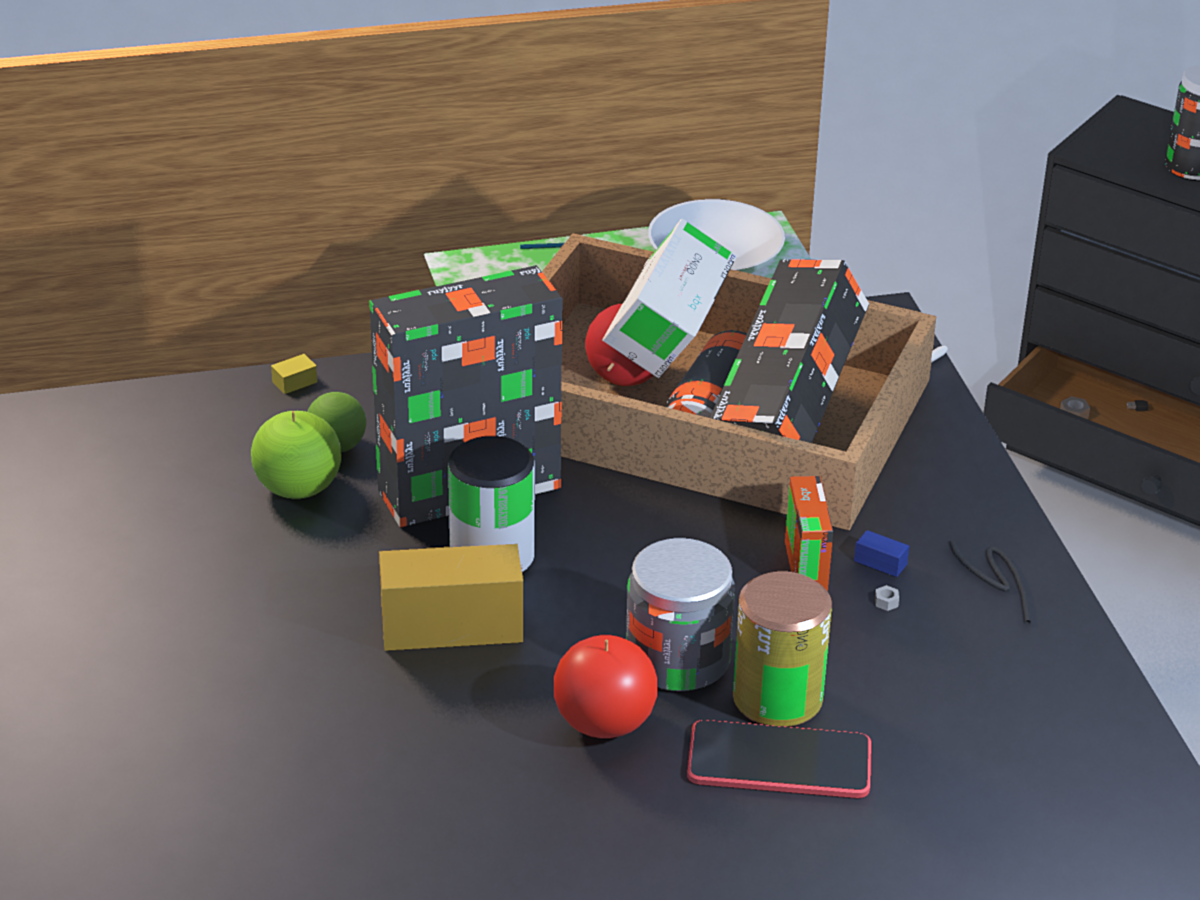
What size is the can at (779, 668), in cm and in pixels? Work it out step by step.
Actual size ≈ 12.6 cm
Edge pixels: (775, 725), (788, 572)
Size in pixels = √((788 - 775)² + (725 - 572)²) = 154 px
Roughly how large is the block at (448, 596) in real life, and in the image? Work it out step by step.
Actual size ≈ 11.7 cm
Edge pixels: (381, 600), (522, 592)
Size in pixels = √((522 - 381)² + (600 - 592)²) = 141 px
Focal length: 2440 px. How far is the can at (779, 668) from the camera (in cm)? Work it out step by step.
Distance = focal length × actual size / size in pixels = 2440 × 12.6 / 154 = 199.6 cm
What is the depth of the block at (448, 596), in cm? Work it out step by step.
Distance = focal length × actual size / size in pixels = 2440 × 11.7 / 141 = 202.5 cm
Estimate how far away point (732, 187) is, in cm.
282.6
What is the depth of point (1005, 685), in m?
2.04
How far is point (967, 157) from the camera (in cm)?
461.0
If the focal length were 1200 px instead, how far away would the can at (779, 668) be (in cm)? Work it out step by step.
Distance = focal length × actual size / size in pixels = 1200 × 12.6 / 154 = 98.2 cm
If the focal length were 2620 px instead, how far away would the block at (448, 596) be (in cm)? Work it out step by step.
Distance = focal length × actual size / size in pixels = 2620 × 11.7 / 141 = 217.4 cm
